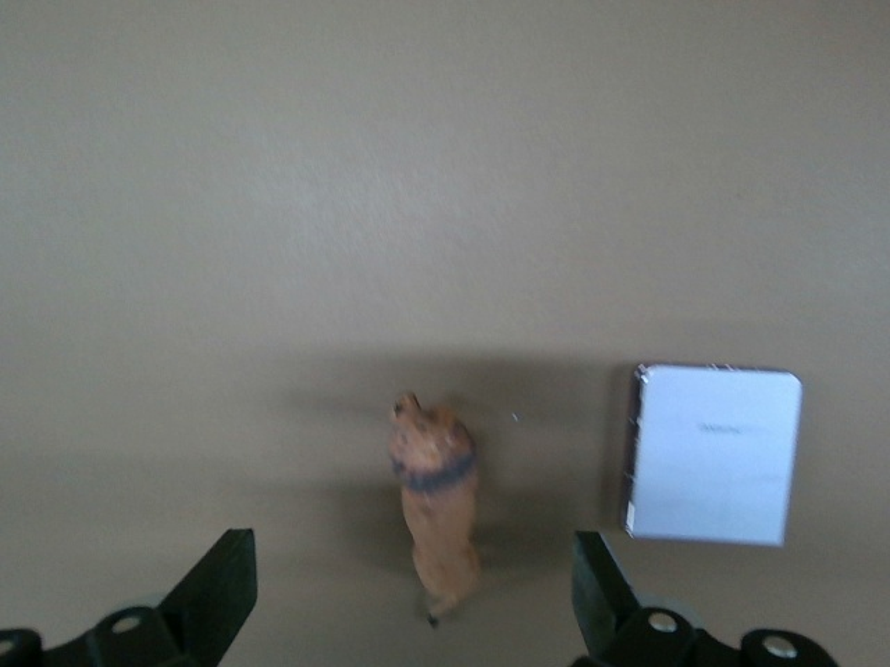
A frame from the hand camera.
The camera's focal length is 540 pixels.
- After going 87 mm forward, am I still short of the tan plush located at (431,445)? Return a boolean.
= False
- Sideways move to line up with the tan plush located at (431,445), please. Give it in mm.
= 4 to the right
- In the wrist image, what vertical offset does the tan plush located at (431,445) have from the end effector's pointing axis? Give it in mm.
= 18 up
